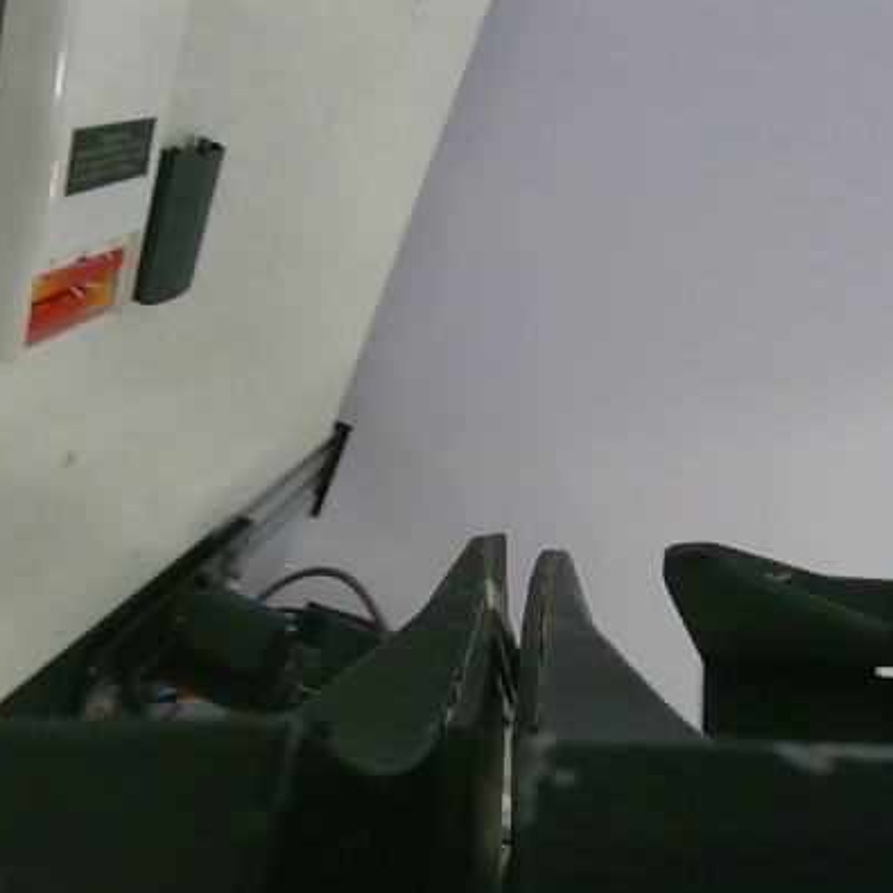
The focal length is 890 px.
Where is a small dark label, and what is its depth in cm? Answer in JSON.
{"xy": [111, 154], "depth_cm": 22.8}
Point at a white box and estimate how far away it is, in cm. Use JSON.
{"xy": [48, 44], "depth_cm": 19.4}
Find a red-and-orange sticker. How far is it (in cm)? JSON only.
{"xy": [84, 292], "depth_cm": 24.9}
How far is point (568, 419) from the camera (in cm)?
77.1
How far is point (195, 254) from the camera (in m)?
0.330
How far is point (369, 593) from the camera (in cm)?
83.8
